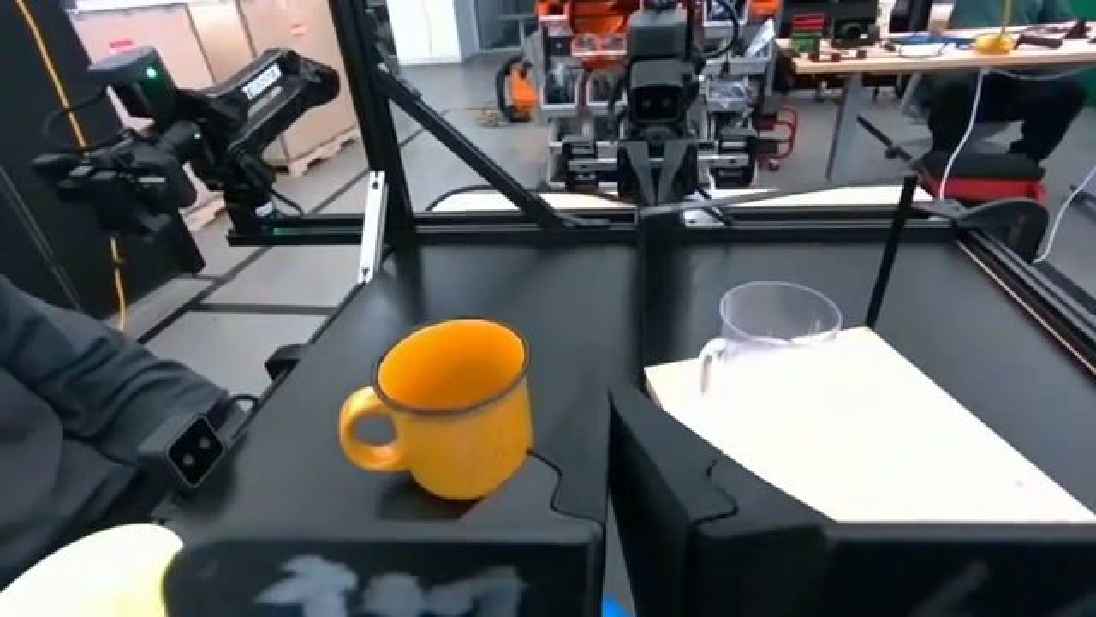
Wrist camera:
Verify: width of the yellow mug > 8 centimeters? yes
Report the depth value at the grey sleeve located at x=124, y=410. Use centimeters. 73.6 centimeters
